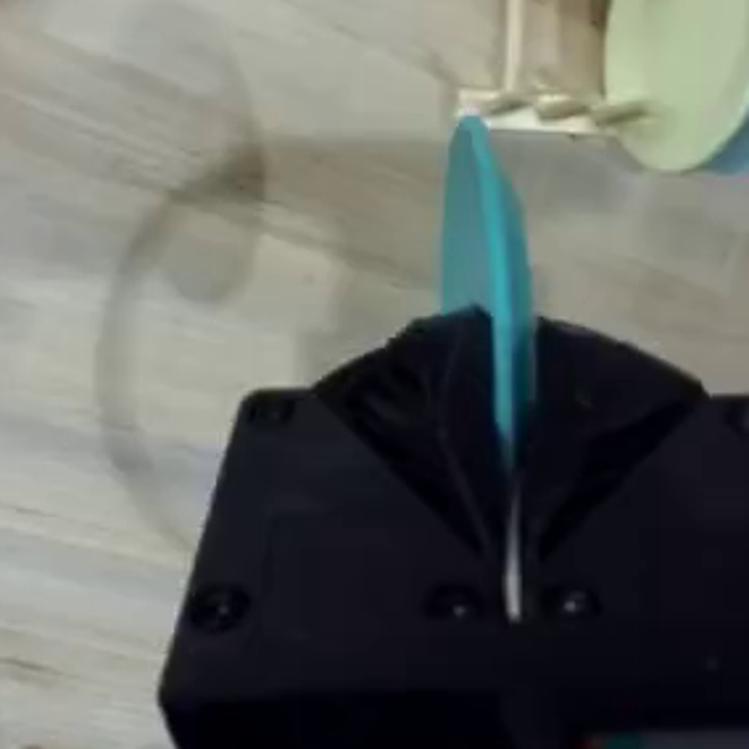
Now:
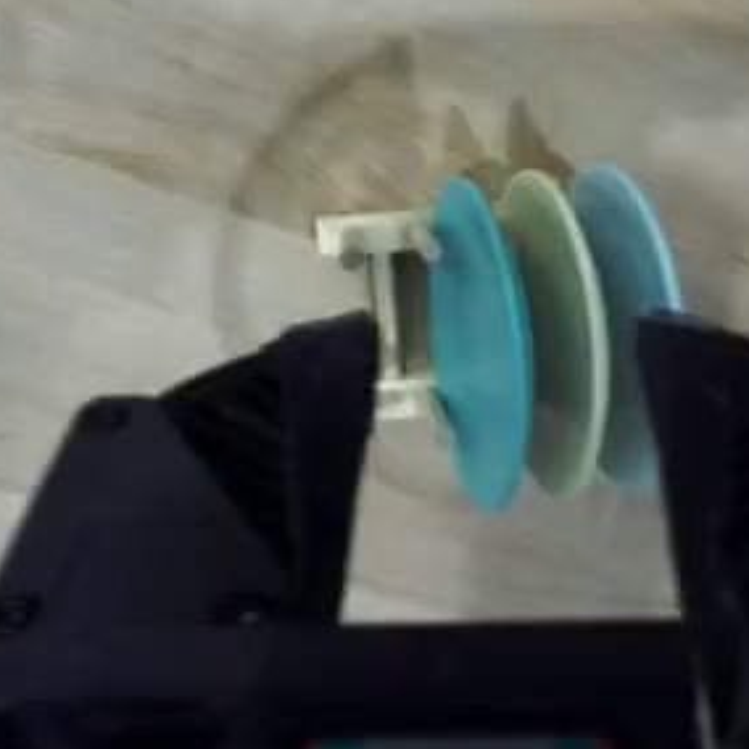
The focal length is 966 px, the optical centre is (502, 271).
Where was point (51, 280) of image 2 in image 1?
[252, 1]
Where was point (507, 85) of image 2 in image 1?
out of view
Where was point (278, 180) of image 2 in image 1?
out of view
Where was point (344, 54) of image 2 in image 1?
out of view
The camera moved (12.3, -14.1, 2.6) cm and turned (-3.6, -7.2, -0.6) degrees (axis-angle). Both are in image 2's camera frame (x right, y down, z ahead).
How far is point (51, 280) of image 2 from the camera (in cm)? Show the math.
Match in image 1: (252, 1)
Lens distortion: small
Corrected for the turn = (252, 1) rotated by (3.6, 7.2, 0.6) degrees = (378, -60)
Disparity in y = -60 - 280 = -340 px
Pixels from centre = -60 - 271 = -331 px
Depth = (focal length · move down - pixels from centre · move ahead) / disparity = (966 · (-14.1) - (-331) · 2.6) / (-340) = (-13620.6 - (-860.6)) / (-340) = -12760 / (-340) = 37.5 cm
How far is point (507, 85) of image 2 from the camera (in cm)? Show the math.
Match in image 1: out of view, so can't triangulate
Depth by eye ≈ 38.6 cm
